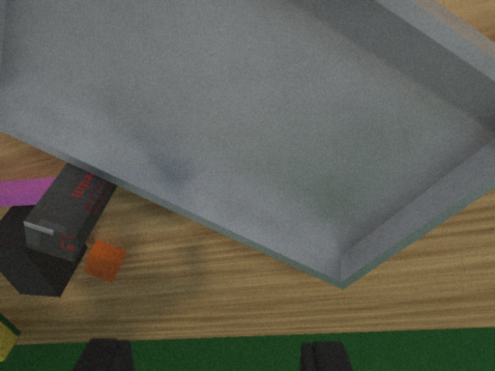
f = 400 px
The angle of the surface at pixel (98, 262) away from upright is 89°.
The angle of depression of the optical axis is 46°.
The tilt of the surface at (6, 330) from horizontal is 88°.
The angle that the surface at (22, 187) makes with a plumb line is 0°.
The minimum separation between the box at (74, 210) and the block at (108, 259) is 0.09m.
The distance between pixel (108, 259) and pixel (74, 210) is 0.12m.
